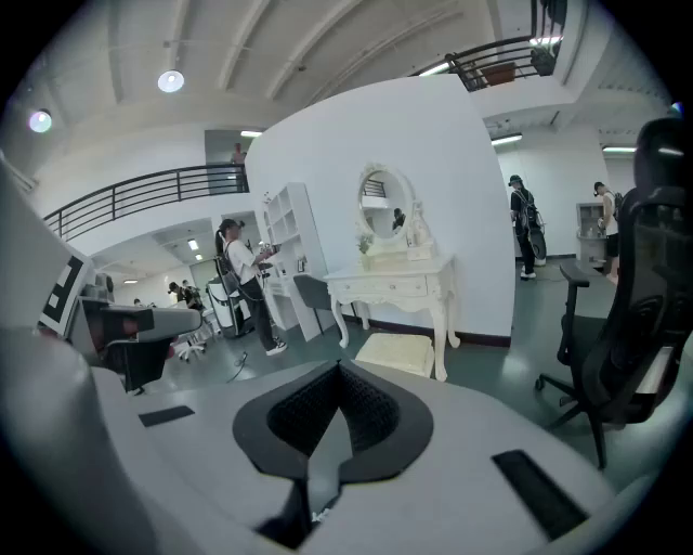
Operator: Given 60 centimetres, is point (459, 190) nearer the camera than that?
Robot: no
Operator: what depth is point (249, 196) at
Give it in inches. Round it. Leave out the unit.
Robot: 124
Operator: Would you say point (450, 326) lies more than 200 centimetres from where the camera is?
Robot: no
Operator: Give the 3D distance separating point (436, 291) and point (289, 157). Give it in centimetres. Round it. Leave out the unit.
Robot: 246
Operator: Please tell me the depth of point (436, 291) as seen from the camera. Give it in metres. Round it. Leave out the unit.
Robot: 0.83
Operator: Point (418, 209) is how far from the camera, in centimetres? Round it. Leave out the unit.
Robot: 113
